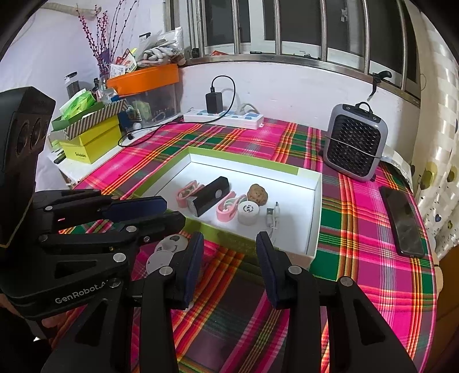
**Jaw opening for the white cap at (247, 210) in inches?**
1.0 in

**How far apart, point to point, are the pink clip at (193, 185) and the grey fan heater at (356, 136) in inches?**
11.6 in

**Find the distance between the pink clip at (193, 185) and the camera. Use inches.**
10.5 in

